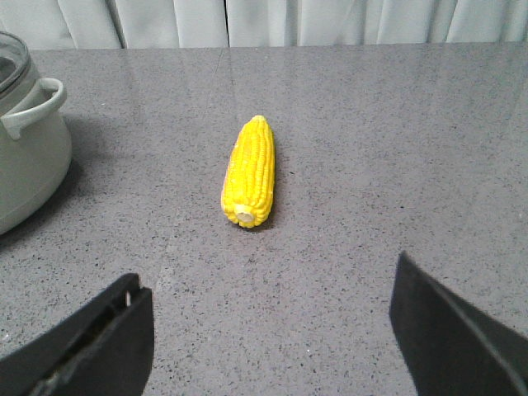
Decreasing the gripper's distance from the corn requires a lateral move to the left.
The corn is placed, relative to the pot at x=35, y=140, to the right in this shot.
